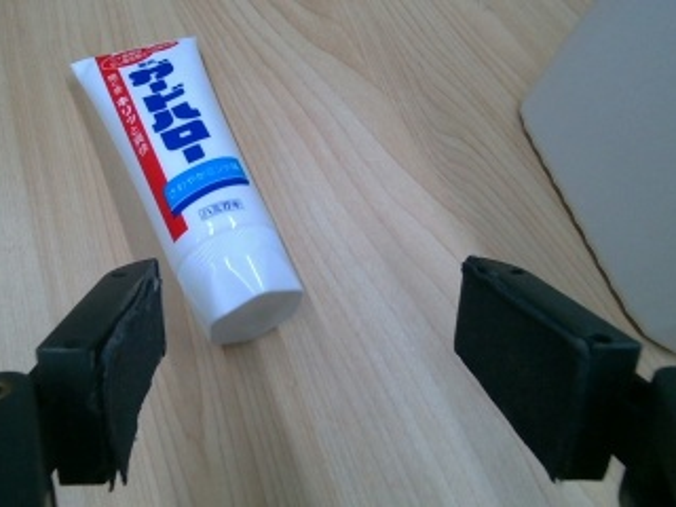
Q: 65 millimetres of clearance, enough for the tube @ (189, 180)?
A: yes
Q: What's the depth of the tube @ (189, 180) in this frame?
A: 6.3 inches
